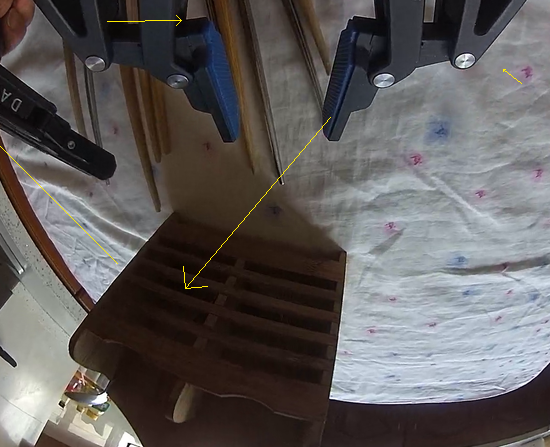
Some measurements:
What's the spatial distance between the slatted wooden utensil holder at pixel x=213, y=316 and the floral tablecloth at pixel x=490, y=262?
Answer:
Measured point to point, the slatted wooden utensil holder at pixel x=213, y=316 and the floral tablecloth at pixel x=490, y=262 are 8.1 inches apart.
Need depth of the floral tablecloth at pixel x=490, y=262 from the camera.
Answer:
From the viewpoint of this photo, the floral tablecloth at pixel x=490, y=262 is 6.9 inches away.
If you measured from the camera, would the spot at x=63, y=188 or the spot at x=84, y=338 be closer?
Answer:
From the camera's viewpoint, the closer of the spot at x=63, y=188 and the spot at x=84, y=338 is the spot at x=84, y=338.
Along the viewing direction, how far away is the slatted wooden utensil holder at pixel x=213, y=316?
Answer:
The slatted wooden utensil holder at pixel x=213, y=316 lies at roughly 6.5 inches from the camera.
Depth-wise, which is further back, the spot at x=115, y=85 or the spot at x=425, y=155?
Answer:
In terms of distance to the camera, between the spot at x=115, y=85 and the spot at x=425, y=155 the larger belongs to the spot at x=115, y=85.
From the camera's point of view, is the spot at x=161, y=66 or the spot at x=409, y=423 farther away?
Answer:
Of the spot at x=409, y=423 and the spot at x=161, y=66, the more remote from the camera is the spot at x=409, y=423.
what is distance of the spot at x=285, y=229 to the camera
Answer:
From the viewpoint of this photo, the spot at x=285, y=229 is 8.4 inches away.
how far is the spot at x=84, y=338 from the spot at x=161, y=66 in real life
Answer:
The distance of the spot at x=161, y=66 from the spot at x=84, y=338 is about 6.6 inches.
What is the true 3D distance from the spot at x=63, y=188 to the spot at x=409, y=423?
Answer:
As the crow flies, the spot at x=63, y=188 to the spot at x=409, y=423 is 46.4 inches.
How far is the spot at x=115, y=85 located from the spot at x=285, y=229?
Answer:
The real-world distance between the spot at x=115, y=85 and the spot at x=285, y=229 is approximately 6.8 inches.
